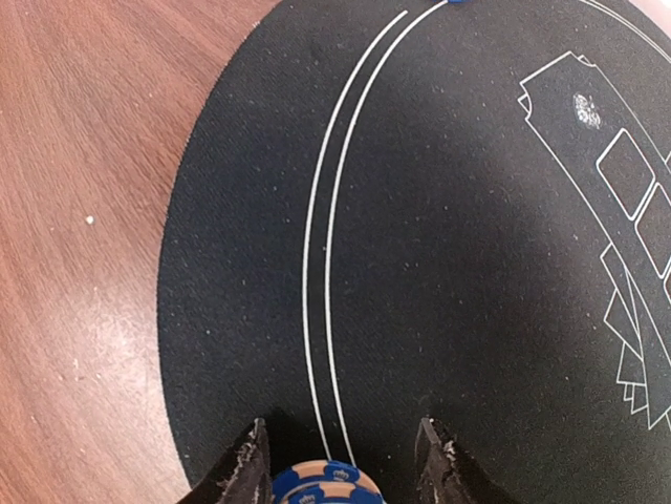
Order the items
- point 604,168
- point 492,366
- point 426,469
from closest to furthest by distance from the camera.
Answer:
point 426,469 < point 492,366 < point 604,168

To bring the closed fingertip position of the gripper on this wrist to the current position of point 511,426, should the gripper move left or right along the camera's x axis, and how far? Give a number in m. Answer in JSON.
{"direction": "right", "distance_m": 0.057}

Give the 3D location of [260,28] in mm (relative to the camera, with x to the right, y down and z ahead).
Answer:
(-32, -88, 121)

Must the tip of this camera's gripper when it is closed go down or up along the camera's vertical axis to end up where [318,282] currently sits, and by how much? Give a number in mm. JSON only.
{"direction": "up", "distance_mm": 45}

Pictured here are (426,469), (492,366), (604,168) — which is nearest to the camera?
(426,469)

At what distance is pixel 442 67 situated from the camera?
0.128m

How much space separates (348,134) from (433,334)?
0.071 metres

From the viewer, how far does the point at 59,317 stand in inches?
3.66

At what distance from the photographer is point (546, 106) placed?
13.3cm

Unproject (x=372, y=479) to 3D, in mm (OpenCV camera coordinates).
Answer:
(10, 71, 95)

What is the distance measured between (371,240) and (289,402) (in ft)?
0.180

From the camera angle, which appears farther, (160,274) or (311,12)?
(311,12)

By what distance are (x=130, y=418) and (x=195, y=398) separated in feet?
0.084

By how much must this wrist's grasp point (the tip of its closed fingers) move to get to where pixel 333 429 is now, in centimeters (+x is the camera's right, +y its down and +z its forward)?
(-0.4, -0.1, 0.5)

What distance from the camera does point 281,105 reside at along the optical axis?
0.115 meters

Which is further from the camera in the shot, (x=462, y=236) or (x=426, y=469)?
(x=462, y=236)

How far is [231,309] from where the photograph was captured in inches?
3.94

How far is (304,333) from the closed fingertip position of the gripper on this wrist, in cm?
3.4

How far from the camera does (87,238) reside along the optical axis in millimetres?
100

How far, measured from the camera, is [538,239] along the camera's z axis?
0.118 meters

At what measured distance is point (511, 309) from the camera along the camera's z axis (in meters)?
0.111

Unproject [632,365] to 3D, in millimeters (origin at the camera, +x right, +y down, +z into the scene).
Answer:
(129, 51, 114)

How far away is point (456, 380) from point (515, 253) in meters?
0.049

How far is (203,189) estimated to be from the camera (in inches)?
4.17

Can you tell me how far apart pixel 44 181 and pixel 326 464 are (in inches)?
5.49

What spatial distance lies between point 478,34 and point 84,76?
176 millimetres
